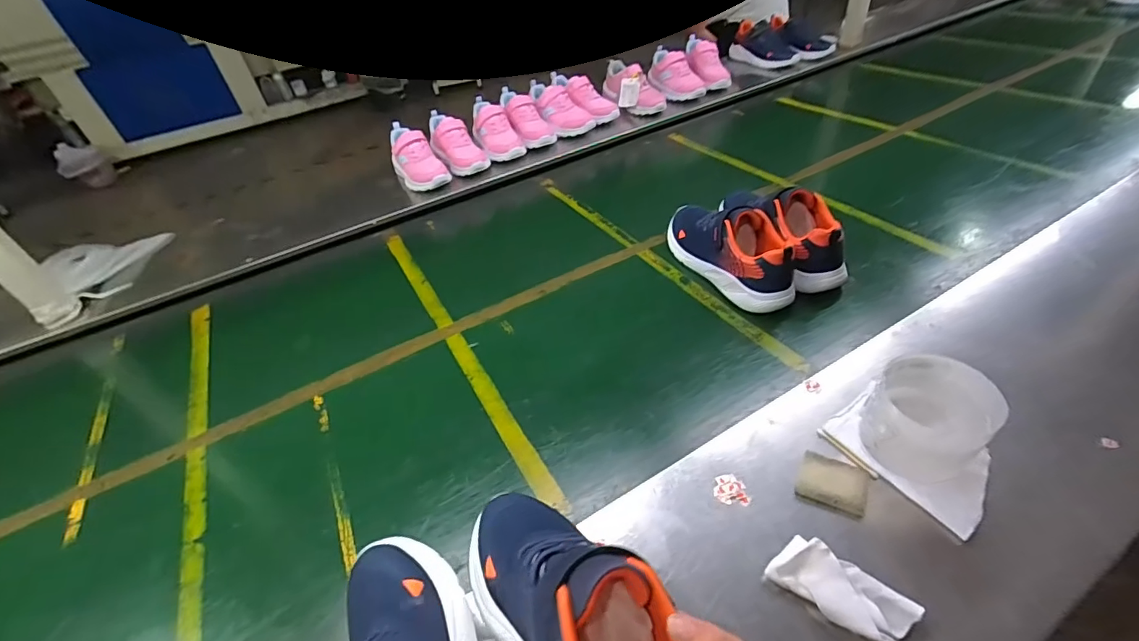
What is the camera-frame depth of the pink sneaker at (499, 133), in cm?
114.1
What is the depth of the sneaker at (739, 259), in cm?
76.3
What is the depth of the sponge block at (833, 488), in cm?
47.3
